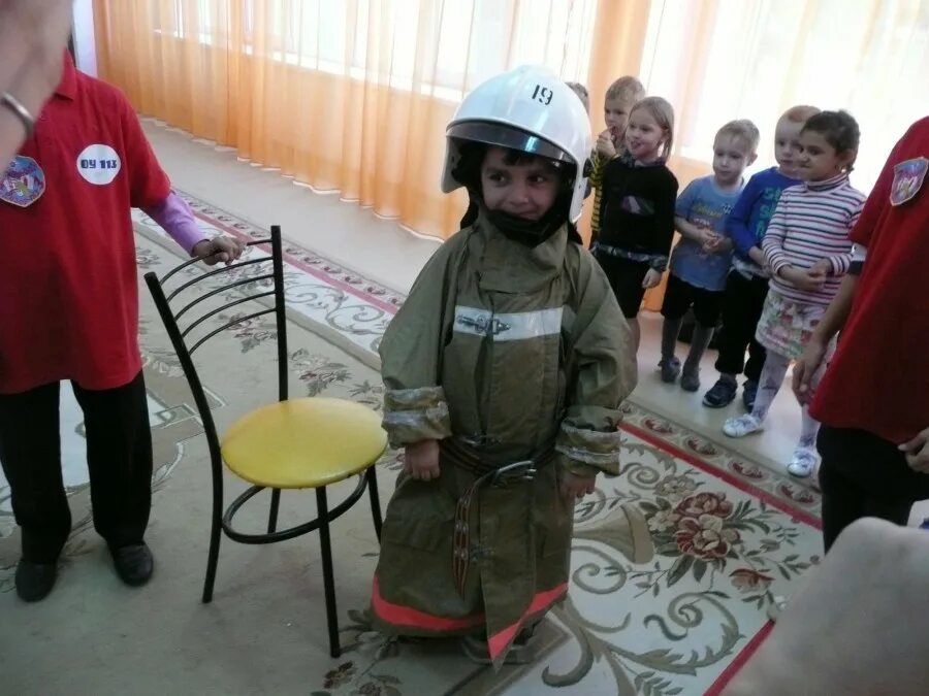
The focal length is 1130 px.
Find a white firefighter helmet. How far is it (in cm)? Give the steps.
Pixel: (524, 123)
Edge pixels: (456, 112), (590, 139)
Apparent span = √((590 − 456)² + (139 − 112)²) = 137 px
Physical span ≈ 27.2 cm
Depth = focal length × physical span ÷ apparent span = 1130 × 27.2 ÷ 137 = 224.4 cm
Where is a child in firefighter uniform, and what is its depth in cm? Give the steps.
Pixel: (500, 380)
Edge pixels: (467, 649), (541, 71)
Apparent span = √((541 − 467)² + (649 − 71)²) = 583 px
Physical span ≈ 121.5 cm
Depth = focal length × physical span ÷ apparent span = 1130 × 121.5 ÷ 583 = 235.5 cm
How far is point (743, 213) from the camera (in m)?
3.659
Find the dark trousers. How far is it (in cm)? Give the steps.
Pixel: (741, 326)
Edge pixels: (738, 373), (743, 276)
Apparent span = √((743 − 738)² + (373 − 276)²) = 97 px
Physical span ≈ 32.5 cm
Depth = focal length × physical span ÷ apparent span = 1130 × 32.5 ÷ 97 = 378.6 cm
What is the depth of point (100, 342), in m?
2.471
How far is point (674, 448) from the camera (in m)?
3.556
